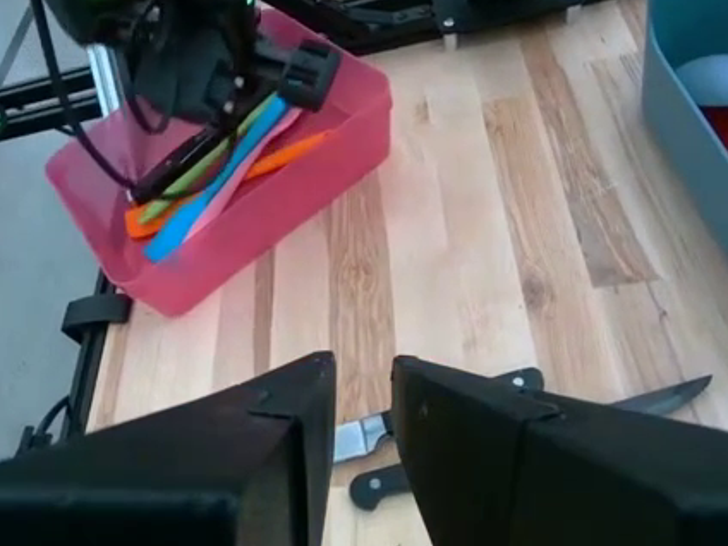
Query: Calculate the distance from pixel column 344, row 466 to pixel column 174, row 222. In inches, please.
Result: Close to 10.1 inches.
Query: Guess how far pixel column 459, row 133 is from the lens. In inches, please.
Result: 18.7 inches.
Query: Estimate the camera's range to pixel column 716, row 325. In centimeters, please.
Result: That's 34.8 centimeters.
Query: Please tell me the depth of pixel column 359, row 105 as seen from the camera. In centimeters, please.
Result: About 48.5 centimeters from the camera.
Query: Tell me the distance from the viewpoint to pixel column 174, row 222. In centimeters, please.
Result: Estimated at 46.8 centimeters.
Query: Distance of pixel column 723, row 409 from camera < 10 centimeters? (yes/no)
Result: no
